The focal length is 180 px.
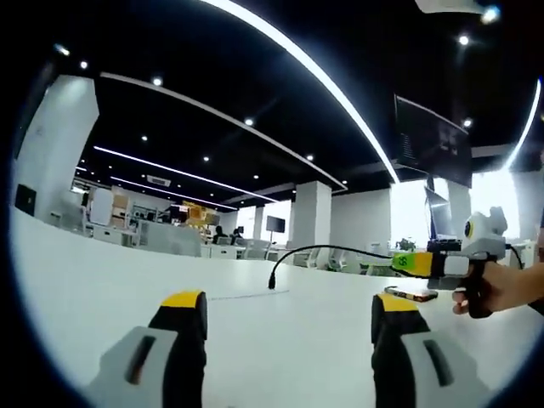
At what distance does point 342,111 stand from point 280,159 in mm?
1962

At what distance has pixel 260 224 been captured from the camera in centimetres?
583.4

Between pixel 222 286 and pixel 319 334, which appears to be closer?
pixel 319 334

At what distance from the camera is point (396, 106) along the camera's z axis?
0.608 metres

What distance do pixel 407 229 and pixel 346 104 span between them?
3643 millimetres

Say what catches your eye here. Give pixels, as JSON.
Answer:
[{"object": "white table", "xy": [102, 272]}]

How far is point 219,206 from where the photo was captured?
5868 mm

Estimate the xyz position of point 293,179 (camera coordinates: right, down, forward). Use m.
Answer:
(0.225, -0.840, 5.074)

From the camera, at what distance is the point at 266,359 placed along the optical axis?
0.446ft

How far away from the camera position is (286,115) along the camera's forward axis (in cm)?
265.5

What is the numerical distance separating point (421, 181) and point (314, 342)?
5166 millimetres

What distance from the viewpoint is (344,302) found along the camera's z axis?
351mm

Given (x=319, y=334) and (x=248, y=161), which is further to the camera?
(x=248, y=161)

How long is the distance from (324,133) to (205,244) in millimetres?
2721

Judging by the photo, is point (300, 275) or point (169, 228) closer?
point (300, 275)

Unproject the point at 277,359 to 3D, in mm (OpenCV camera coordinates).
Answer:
(-9, 156, 137)

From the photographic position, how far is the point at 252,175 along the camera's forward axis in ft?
16.246

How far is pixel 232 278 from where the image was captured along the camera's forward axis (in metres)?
0.495
